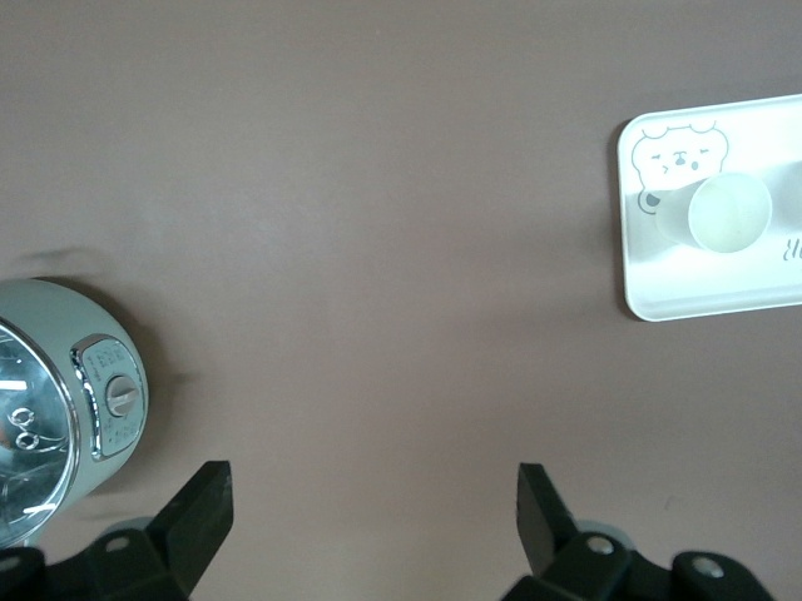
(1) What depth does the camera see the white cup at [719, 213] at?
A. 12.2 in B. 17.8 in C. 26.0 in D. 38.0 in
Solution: B
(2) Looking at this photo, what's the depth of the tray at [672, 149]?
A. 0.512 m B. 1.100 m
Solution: A
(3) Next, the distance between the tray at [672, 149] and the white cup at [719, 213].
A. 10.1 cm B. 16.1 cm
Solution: A
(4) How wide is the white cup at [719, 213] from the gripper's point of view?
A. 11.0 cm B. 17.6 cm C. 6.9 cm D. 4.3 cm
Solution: C
